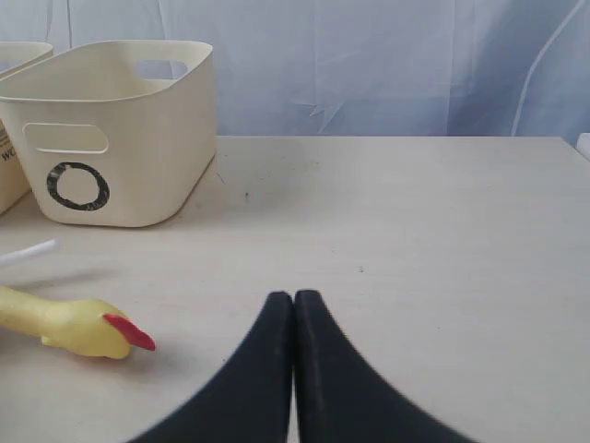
Along the viewing direction, how far away is the spot at 69,162? [mm]
422 mm
distance camera the spot at 254,182
[mm]
561 mm
Along the viewing direction, how far away is the spot at 340,280? [mm]
405 mm
Is the distance from the camera to the spot at 285,284 smaller than the distance from the camera to the spot at 440,385?
no
